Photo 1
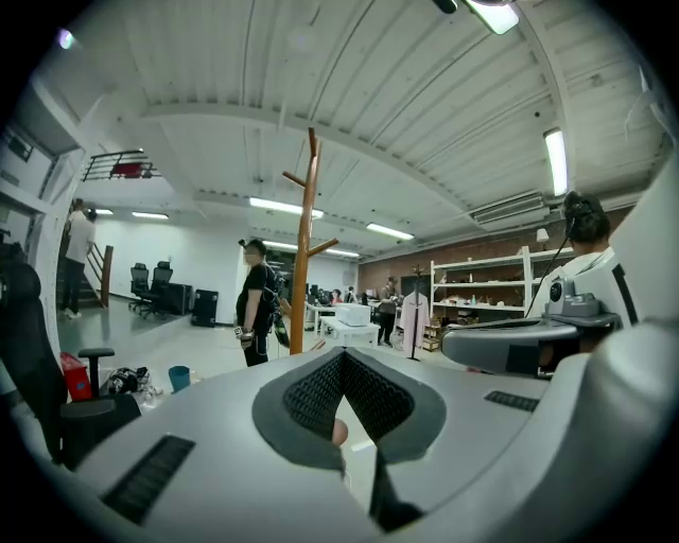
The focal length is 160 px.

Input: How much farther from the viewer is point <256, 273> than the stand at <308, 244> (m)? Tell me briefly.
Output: Estimated 0.84 m.
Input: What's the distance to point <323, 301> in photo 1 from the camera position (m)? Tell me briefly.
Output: The depth is 3.69 m.
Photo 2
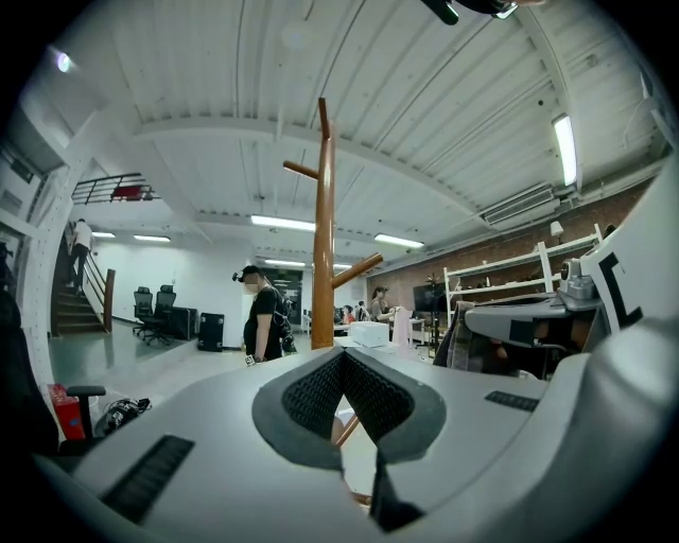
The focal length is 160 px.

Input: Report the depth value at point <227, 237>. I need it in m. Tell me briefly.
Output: 3.57 m.
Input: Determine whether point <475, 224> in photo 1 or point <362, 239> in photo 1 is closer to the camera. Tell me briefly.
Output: Closer: point <475, 224> in photo 1
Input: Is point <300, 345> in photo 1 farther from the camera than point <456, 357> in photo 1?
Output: yes
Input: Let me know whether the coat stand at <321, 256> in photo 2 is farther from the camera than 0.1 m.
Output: yes
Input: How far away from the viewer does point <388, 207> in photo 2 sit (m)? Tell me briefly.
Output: Maybe 2.60 m.
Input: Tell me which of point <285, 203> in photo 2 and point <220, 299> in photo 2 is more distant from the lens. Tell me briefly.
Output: My answer is point <220, 299> in photo 2.
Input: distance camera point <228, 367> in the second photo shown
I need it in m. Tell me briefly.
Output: 2.27 m or so.
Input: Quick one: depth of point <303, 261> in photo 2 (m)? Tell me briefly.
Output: Estimated at 4.80 m.
